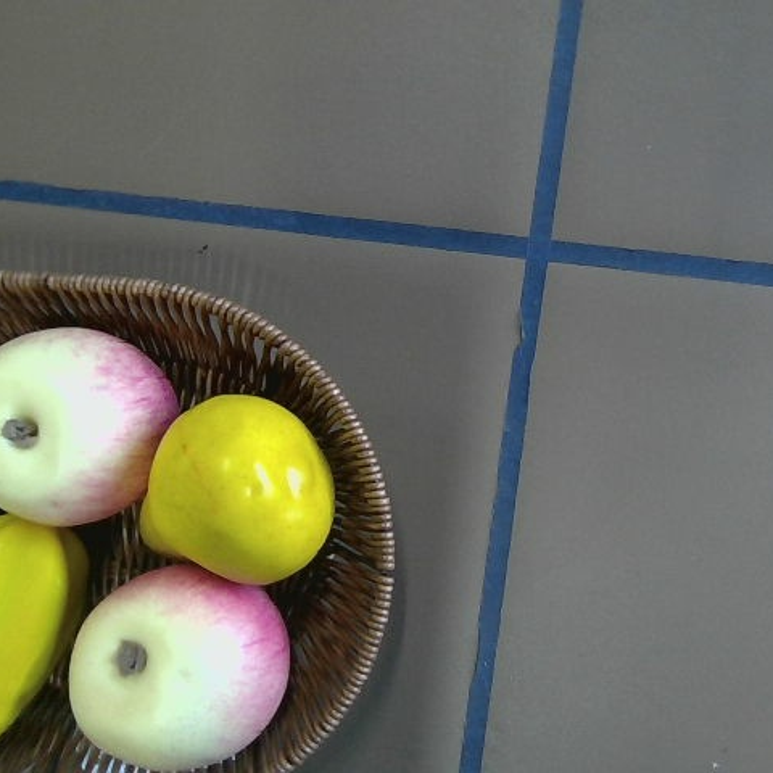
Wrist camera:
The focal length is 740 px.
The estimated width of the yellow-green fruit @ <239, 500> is 0.071 m.
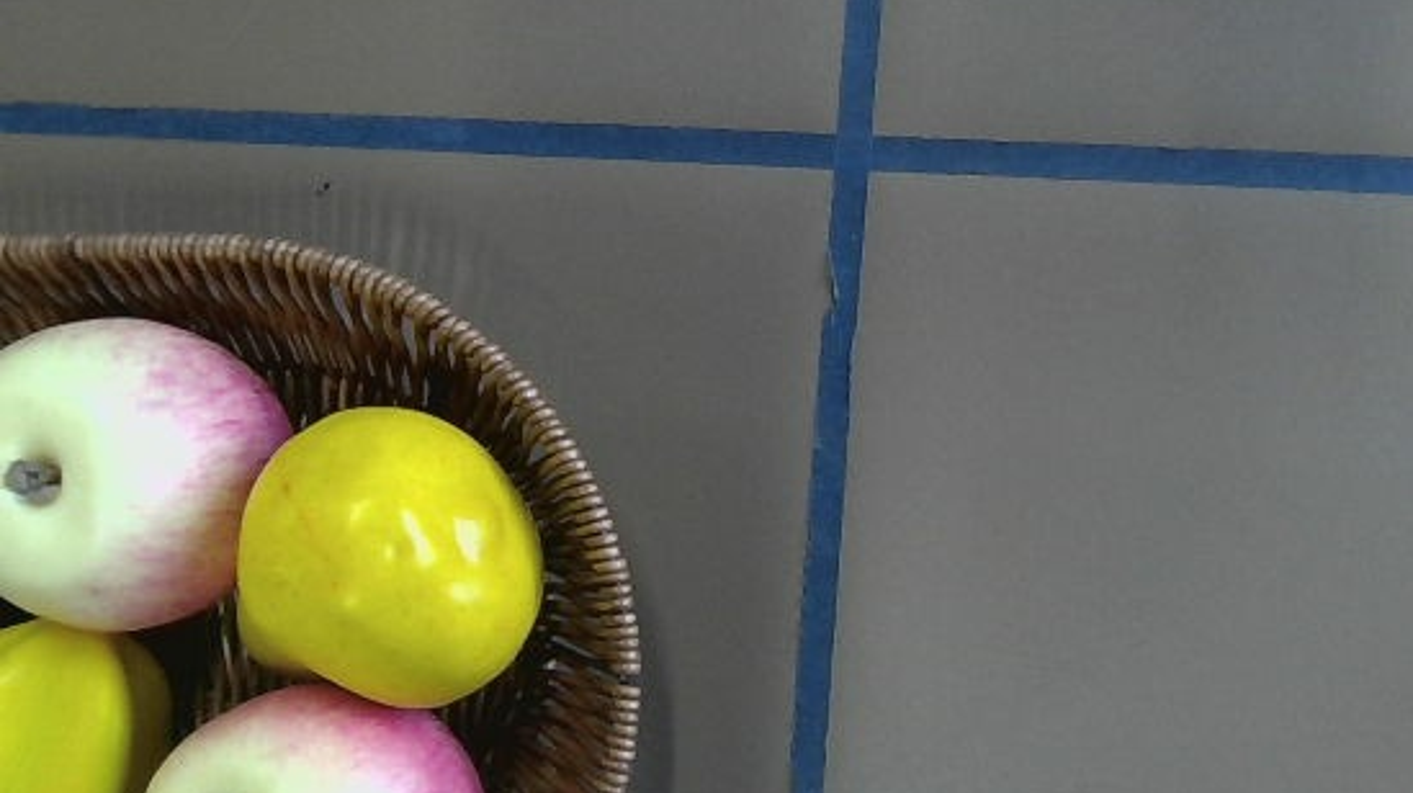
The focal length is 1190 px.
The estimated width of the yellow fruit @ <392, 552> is 0.072 m.
